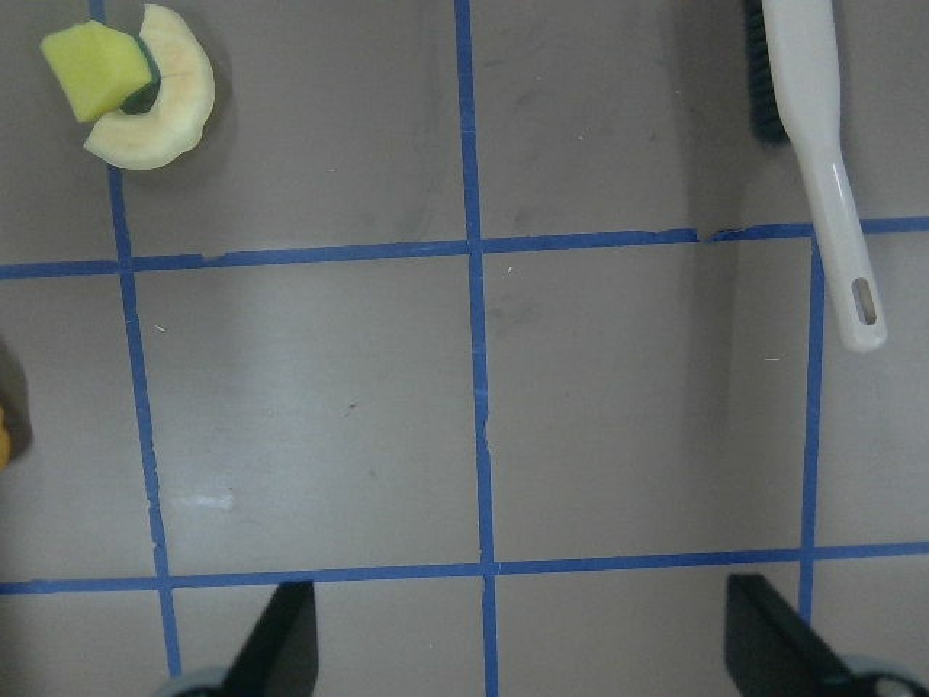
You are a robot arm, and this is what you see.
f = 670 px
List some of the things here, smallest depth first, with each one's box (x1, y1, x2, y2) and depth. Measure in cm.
1. white brush: [749, 0, 887, 353], 39.6 cm
2. green sponge block: [41, 20, 154, 122], 40.5 cm
3. pale yellow curved object: [84, 4, 215, 170], 42.7 cm

